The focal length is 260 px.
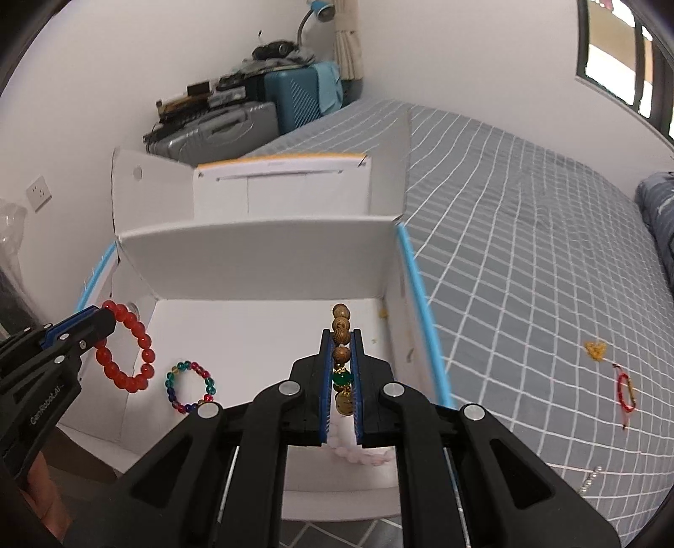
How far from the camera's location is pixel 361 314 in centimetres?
30.3

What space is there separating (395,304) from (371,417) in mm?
191

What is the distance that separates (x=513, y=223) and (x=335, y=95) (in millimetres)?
918

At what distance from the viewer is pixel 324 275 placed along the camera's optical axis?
0.937ft

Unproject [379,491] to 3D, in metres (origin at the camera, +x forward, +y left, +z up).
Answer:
(0.170, -0.032, -0.193)

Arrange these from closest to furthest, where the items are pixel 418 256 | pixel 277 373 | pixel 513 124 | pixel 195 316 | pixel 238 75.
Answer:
pixel 277 373
pixel 195 316
pixel 418 256
pixel 238 75
pixel 513 124

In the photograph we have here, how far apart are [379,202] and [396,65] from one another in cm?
98.6

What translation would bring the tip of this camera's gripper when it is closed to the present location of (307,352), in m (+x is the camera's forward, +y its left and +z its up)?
(0.140, 0.040, -0.047)

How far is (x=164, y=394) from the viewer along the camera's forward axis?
221 mm

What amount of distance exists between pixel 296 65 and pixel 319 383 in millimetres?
1124

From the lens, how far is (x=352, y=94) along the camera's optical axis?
107.3 cm

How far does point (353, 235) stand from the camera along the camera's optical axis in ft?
0.807

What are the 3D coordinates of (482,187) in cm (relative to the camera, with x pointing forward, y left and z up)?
(56.8, -35.3, 22.2)

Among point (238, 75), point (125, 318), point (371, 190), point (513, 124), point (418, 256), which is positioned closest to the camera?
point (125, 318)

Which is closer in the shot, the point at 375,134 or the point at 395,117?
the point at 375,134

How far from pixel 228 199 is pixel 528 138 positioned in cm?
111.7

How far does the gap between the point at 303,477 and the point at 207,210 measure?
1.495 ft

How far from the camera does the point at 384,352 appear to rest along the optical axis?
0.882ft

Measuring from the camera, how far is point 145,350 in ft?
0.510

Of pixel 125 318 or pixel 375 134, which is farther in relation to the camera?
pixel 375 134

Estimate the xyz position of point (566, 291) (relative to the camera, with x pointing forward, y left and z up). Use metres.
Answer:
(0.330, -0.392, -0.029)

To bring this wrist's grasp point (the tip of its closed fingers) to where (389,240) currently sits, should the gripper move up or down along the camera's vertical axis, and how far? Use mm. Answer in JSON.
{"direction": "up", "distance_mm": 70}

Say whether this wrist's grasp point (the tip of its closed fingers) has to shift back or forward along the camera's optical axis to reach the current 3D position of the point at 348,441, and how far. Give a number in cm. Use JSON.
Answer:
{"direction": "forward", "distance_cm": 7.5}

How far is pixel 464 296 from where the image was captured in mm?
322

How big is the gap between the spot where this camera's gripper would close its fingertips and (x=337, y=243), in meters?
0.141

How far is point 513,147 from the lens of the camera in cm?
73.2

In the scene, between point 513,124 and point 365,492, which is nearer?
point 365,492
